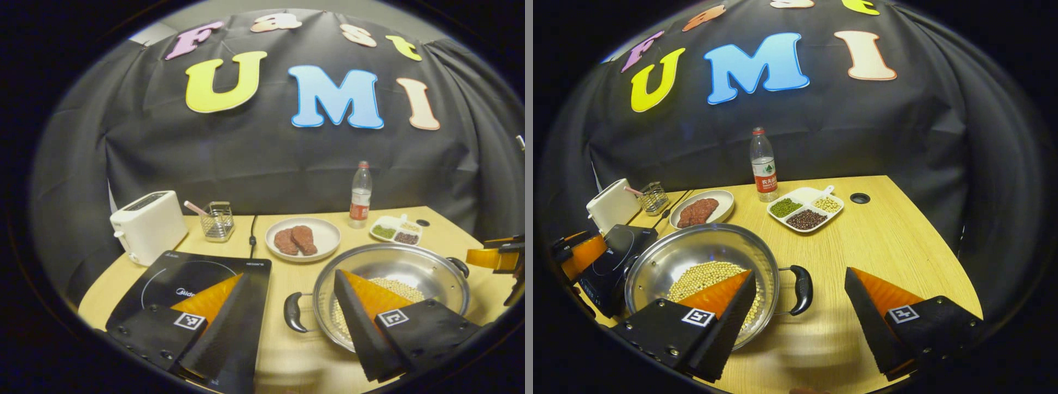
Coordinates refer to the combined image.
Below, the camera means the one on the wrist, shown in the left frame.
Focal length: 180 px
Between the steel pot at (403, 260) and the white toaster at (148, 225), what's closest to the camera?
steel pot
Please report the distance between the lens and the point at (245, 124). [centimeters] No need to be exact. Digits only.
60
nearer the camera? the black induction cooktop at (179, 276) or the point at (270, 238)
black induction cooktop at (179, 276)
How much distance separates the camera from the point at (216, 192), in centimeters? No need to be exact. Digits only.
69
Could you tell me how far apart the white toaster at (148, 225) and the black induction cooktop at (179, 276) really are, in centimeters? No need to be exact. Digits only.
19
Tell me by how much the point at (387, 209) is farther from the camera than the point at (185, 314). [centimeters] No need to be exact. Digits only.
52
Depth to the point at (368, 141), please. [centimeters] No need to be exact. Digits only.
55
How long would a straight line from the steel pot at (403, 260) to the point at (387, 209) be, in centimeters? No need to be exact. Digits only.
41
